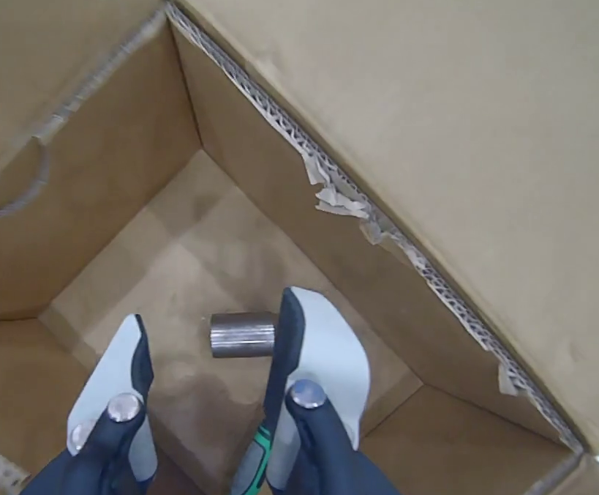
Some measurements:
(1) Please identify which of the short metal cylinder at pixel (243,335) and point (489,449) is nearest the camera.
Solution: Point (489,449).
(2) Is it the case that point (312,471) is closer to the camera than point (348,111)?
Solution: Yes.
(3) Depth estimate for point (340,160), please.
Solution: Approx. 17.1 cm.
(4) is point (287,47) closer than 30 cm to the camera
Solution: Yes.
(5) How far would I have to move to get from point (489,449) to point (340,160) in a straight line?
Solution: Approx. 19.0 cm.
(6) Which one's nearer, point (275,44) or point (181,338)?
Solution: Point (275,44).
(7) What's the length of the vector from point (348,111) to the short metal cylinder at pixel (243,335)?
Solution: Approx. 18.3 cm.
